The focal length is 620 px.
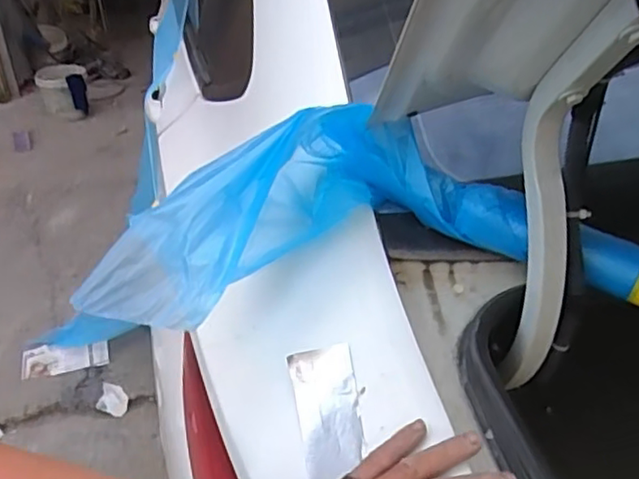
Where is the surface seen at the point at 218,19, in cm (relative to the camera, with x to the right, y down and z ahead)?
(-18.7, -40.7, 115.3)

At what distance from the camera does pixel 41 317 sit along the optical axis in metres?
2.160

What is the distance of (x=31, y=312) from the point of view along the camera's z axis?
219.4cm

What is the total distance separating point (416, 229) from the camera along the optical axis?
23.24 inches

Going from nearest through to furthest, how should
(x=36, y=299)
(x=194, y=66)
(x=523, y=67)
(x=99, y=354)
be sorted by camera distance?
(x=523, y=67) < (x=194, y=66) < (x=99, y=354) < (x=36, y=299)

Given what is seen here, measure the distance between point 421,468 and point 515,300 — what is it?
195mm

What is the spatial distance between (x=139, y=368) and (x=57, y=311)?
479 millimetres

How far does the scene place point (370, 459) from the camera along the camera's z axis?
0.420 m

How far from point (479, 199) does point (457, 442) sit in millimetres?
220

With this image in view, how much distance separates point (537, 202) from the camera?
498 mm

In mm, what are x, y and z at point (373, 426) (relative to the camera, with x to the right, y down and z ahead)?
(39, 135, 449)

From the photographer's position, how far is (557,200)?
1.623 feet

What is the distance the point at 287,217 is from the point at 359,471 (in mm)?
251

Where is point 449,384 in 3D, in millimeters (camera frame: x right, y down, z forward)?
(106, 119, 509)

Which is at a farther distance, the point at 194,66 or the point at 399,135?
the point at 194,66

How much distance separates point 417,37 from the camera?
437 millimetres

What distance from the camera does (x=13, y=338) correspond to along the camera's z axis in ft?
6.757

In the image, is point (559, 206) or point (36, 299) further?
point (36, 299)

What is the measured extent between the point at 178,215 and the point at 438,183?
0.232m

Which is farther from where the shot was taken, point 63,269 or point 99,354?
point 63,269

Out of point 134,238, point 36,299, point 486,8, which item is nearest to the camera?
point 486,8

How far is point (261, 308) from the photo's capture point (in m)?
0.585

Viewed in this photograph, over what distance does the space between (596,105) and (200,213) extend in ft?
1.014
